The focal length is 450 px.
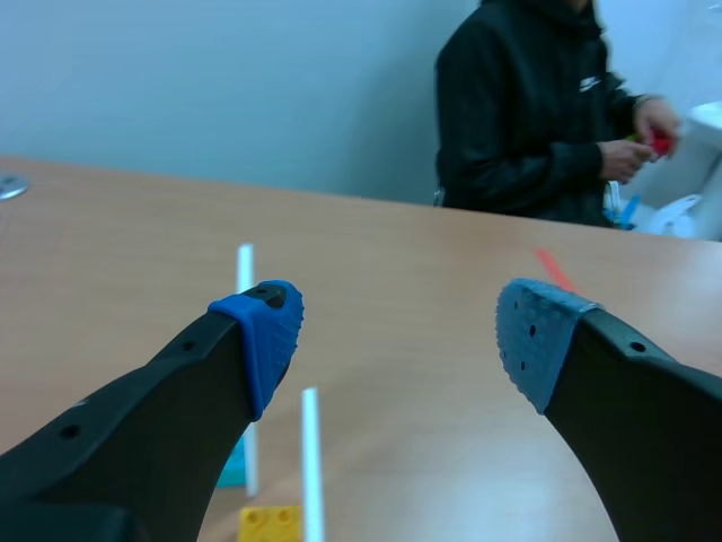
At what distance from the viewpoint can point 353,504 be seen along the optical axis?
0.27 meters

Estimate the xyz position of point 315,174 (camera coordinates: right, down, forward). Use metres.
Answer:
(-0.107, -0.226, 0.952)

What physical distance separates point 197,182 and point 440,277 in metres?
0.34

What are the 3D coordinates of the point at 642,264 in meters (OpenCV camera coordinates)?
(0.362, -0.020, 0.575)

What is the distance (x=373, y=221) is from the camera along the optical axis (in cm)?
56.3

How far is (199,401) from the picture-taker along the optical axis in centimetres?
8.9

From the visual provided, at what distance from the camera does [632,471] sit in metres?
0.09

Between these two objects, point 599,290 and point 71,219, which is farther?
point 599,290

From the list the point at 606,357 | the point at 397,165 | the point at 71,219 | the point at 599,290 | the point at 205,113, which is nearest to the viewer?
the point at 606,357

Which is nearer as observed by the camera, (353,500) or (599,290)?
(353,500)

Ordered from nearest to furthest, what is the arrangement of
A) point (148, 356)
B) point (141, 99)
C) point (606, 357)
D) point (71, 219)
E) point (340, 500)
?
point (606, 357)
point (340, 500)
point (148, 356)
point (71, 219)
point (141, 99)

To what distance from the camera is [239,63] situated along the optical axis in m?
0.76

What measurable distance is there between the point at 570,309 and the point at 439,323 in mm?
317

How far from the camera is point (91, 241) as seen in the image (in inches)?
17.47

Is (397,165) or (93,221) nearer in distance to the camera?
(93,221)

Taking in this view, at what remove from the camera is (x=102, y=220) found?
0.48m

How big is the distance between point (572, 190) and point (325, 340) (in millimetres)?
690

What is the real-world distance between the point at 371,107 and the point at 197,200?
19.84 inches

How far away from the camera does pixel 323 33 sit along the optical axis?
30.72 inches

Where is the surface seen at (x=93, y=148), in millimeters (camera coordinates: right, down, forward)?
(-453, -219, 732)

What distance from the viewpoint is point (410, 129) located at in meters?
0.97

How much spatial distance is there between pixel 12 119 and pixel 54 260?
0.43 meters

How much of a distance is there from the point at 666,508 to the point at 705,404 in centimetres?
2.3
